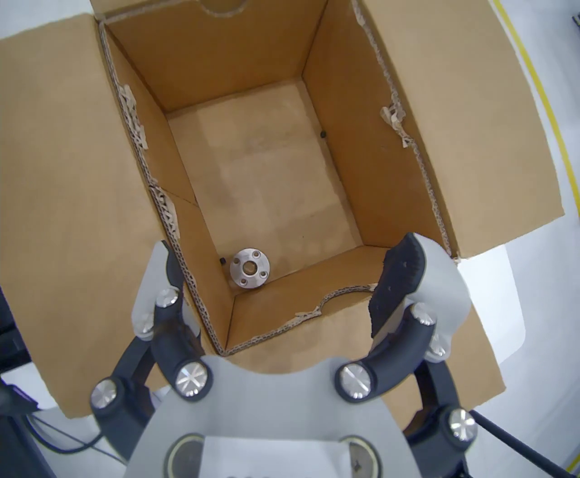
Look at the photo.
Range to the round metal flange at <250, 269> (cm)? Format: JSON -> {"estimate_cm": 31.3}
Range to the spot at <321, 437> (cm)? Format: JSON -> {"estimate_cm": 4.8}
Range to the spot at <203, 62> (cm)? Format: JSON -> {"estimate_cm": 24.6}
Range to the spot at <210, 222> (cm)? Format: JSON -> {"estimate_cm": 31.6}
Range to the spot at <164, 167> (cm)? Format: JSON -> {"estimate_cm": 21.1}
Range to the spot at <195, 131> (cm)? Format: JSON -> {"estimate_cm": 31.2}
